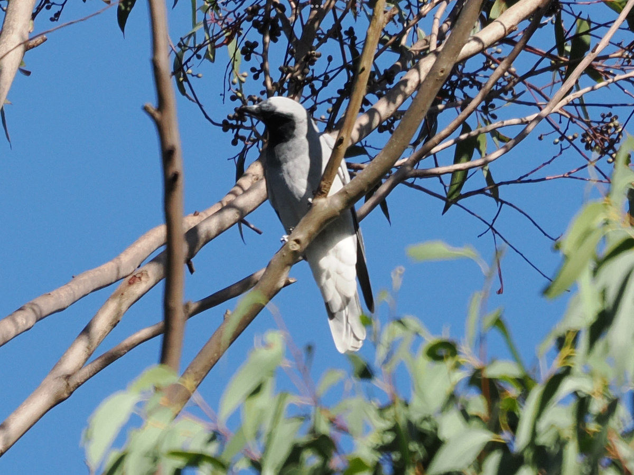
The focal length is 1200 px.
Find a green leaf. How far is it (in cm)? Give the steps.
Pixel: (460, 158)
Edges: (444, 213), (470, 127)
Size in the image = √((470 − 444)² + (213 − 127)²) = 90 px
Real size ≈ 11.0 cm
Depth = focal length × real size / size in the image = 1200 × 11.0 / 90 = 146.7 cm
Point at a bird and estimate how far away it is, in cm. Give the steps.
Pixel: (294, 202)
Edges: (274, 96), (362, 343)
Size in the image = √((362 − 274)² + (343 − 96)²) = 262 px
Real size ≈ 31.1 cm
Depth = focal length × real size / size in the image = 1200 × 31.1 / 262 = 142.4 cm
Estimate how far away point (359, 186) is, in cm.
100.8
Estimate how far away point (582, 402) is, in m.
0.837
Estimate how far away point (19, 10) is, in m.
1.128
